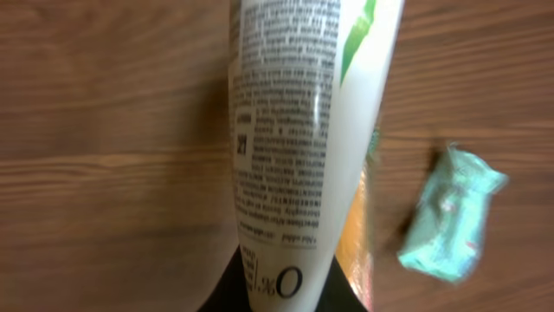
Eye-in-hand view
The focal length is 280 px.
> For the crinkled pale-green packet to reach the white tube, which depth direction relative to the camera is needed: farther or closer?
Closer
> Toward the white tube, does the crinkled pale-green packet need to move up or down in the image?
Up
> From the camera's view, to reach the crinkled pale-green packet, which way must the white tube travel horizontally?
Right
